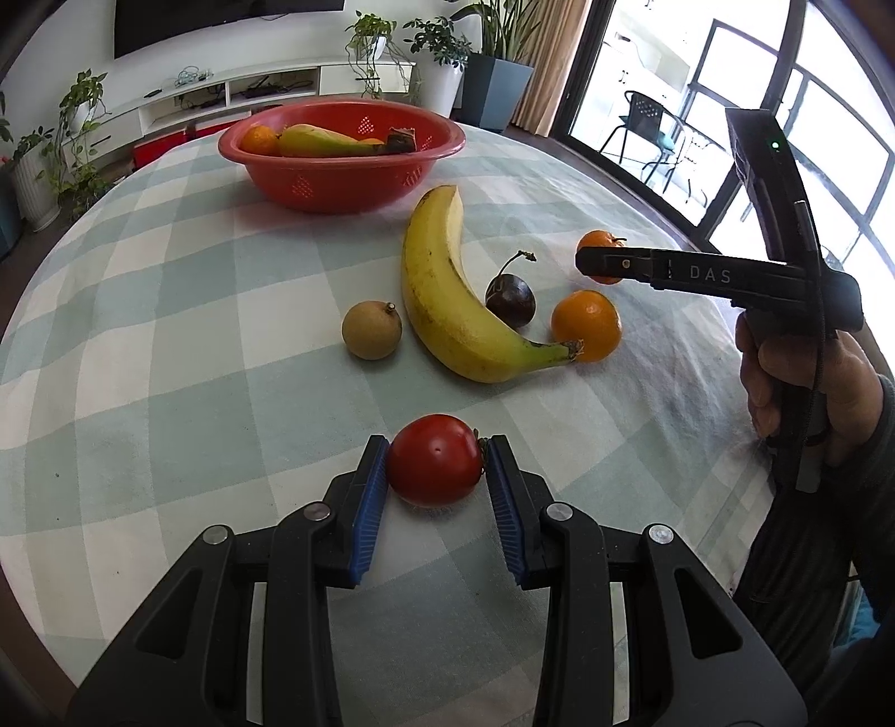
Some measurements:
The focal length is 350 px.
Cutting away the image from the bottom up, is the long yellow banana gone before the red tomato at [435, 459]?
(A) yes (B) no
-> B
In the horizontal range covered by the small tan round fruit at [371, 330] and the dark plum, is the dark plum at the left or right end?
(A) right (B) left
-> A
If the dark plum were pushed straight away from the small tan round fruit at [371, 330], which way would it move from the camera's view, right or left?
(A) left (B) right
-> B
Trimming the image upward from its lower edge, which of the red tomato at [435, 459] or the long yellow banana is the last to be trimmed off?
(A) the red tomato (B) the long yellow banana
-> B
